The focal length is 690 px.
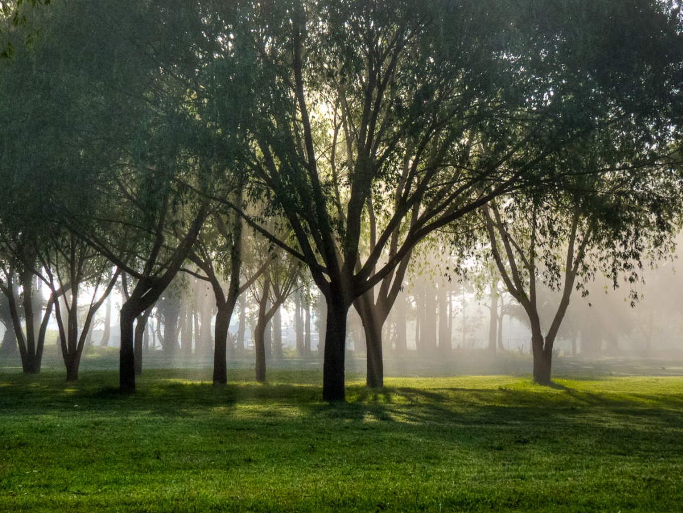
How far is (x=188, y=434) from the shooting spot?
13.1m

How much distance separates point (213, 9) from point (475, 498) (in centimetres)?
1438

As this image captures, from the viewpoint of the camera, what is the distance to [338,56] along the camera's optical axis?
18340 mm

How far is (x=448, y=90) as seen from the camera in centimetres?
1823

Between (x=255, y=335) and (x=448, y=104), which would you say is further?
(x=255, y=335)

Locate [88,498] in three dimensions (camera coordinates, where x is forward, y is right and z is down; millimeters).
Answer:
(7585, -2778, 2654)

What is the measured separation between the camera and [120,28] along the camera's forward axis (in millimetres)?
17614

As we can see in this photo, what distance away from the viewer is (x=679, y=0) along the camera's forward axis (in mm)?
19766

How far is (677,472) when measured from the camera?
9251 millimetres

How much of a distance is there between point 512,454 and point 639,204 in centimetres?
1192

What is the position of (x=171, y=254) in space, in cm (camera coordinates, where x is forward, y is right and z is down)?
(2998, -738, -10)

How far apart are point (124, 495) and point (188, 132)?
1010cm

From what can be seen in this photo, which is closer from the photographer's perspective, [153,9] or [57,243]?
[153,9]

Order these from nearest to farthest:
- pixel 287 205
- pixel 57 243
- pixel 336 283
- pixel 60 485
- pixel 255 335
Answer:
pixel 60 485 < pixel 287 205 < pixel 336 283 < pixel 57 243 < pixel 255 335

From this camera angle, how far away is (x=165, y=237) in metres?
28.7

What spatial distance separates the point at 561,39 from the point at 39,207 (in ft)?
48.5

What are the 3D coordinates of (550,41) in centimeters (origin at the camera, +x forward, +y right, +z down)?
(1789, 543, -560)

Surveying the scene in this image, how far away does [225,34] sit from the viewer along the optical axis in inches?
704

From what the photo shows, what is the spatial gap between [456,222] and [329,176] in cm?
475

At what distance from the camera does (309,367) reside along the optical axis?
4924 cm

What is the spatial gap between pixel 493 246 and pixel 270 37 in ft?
43.0

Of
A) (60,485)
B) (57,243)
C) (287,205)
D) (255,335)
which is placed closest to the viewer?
(60,485)

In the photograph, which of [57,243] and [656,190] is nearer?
[656,190]
